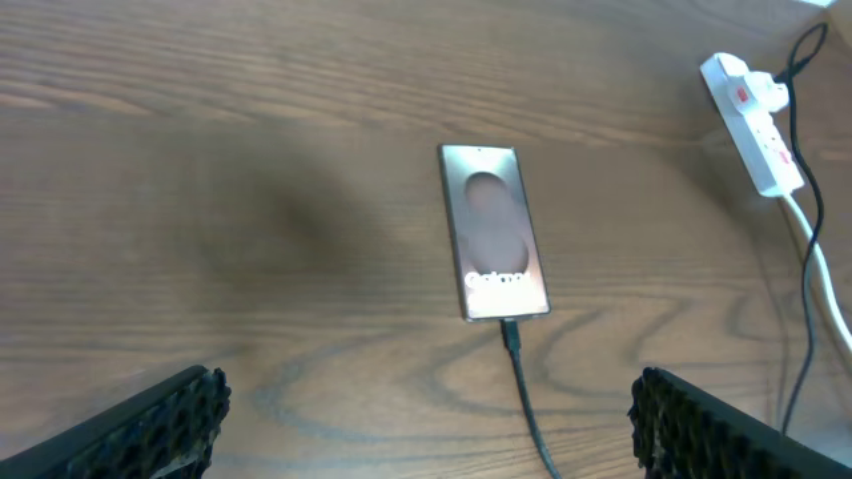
If you scanned the image starting at its left edge, which would you reach last, the phone or the white adapter?
=> the white adapter
To crop the white adapter out of the photo while keeping the phone, which edge should you trim from: bottom or top?
=> top
To tow the white adapter toward the nearer side edge of the picture, do you pull it left?
=> no
